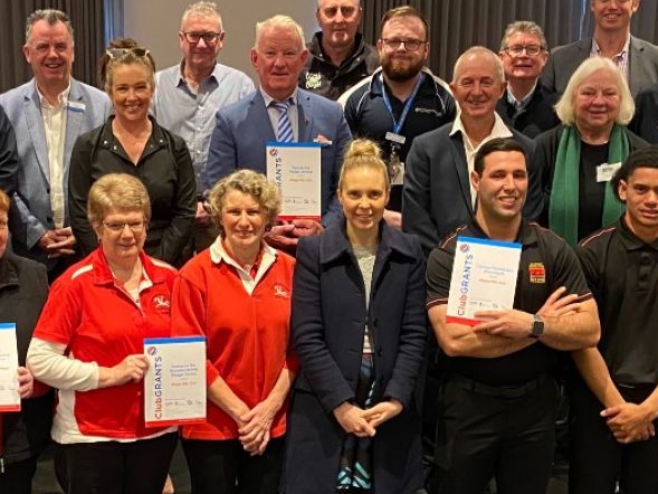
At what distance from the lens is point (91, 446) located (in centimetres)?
273

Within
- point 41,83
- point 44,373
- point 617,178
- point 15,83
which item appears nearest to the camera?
point 44,373

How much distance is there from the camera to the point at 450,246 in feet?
9.69

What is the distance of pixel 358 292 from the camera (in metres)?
2.85

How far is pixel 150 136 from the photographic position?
338 cm

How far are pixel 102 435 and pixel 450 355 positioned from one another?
3.37ft

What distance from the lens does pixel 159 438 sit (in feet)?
9.25

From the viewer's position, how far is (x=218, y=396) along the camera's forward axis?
2.80 meters

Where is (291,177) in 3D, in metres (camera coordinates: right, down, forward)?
(-0.13, -0.24, 3.36)

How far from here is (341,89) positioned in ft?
13.9

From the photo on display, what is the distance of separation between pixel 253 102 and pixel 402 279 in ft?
3.53

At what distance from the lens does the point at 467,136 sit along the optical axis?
3.38 metres

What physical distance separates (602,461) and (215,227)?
5.09 feet

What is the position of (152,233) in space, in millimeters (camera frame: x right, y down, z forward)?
(-615, -49, 3409)

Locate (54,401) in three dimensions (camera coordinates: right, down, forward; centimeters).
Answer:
(-80, 45, 282)

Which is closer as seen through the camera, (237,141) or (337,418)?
(337,418)

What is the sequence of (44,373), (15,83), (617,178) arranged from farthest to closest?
(15,83), (617,178), (44,373)

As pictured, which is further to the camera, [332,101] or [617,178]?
[332,101]

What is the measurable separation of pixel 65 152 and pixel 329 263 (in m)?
1.48

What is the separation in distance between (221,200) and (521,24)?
1.64m

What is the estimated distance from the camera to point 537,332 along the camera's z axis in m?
2.85

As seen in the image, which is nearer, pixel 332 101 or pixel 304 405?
pixel 304 405

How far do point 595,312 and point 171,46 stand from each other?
147 inches
